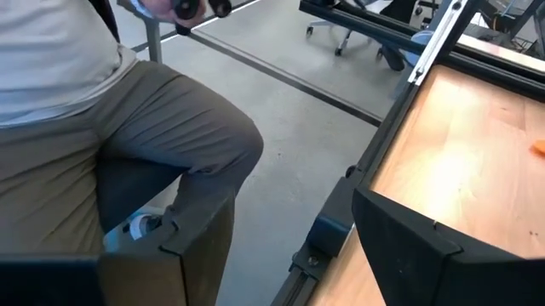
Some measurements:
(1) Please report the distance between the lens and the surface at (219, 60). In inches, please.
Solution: 76.8 inches.
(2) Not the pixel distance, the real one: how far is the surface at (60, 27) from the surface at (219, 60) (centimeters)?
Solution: 157.4 centimeters.
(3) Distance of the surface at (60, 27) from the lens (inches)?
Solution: 17.3 inches.
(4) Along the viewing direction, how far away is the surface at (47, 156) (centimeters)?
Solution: 46.6 centimeters.
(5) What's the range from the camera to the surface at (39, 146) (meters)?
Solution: 0.466 meters.
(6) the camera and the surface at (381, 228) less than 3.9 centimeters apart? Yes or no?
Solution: No.
